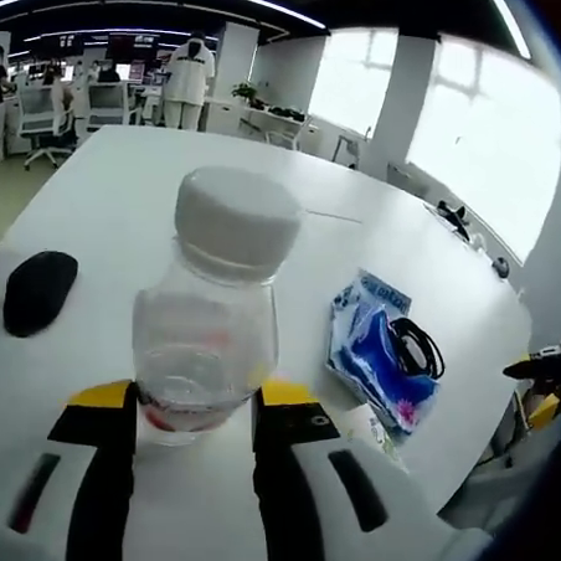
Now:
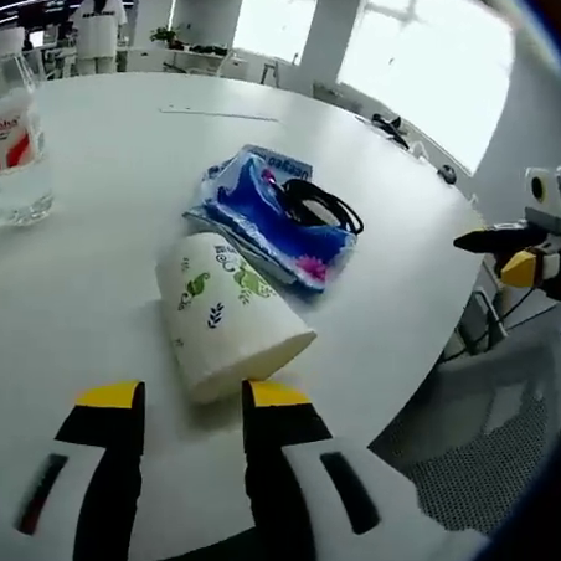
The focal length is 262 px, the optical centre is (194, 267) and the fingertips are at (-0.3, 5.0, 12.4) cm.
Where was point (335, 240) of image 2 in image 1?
[427, 388]
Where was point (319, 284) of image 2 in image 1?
[409, 427]
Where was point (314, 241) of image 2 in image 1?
[412, 388]
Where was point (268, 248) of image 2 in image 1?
[383, 398]
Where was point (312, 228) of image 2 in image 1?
[413, 378]
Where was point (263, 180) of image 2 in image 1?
[386, 330]
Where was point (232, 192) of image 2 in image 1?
[362, 341]
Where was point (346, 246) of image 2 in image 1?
[434, 394]
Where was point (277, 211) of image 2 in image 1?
[393, 362]
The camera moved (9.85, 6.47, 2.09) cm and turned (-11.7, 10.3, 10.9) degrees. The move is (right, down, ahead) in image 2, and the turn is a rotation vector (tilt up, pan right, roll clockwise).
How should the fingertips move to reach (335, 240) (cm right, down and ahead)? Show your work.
Same point in image 1: (427, 388)
Lens distortion: too large to triangulate
Depth ≈ 20.4 cm
Right of the camera ≈ 12.3 cm
Down from the camera ≈ -2.4 cm
From the fingertips = (right, down, depth) - fingertips = (12.3, -2.4, 20.4) - (-0.3, 5.0, 12.4) = (12.6, -7.4, 8.0) cm
If I closed now, would that point be between the fingertips? no
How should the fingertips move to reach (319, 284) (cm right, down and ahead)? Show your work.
Same point in image 1: (409, 427)
Lens distortion: too large to triangulate
Depth ≈ 19.2 cm
Right of the camera ≈ 10.0 cm
Down from the camera ≈ 1.4 cm
From the fingertips = (right, down, depth) - fingertips = (10.0, 1.4, 19.2) - (-0.3, 5.0, 12.4) = (10.3, -3.6, 6.8) cm
If I closed now, would that point be between the fingertips? no
